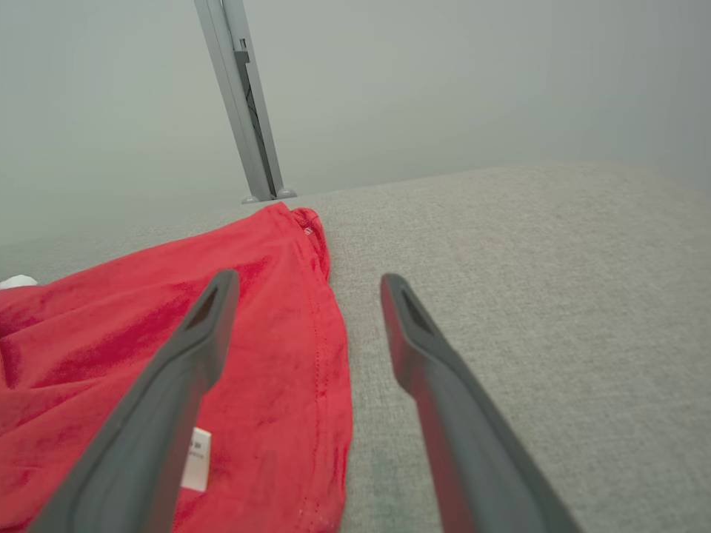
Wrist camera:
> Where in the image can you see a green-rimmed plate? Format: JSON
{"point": null}
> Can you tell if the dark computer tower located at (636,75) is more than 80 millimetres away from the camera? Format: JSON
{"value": null}
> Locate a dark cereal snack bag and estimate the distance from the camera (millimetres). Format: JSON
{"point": null, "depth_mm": null}
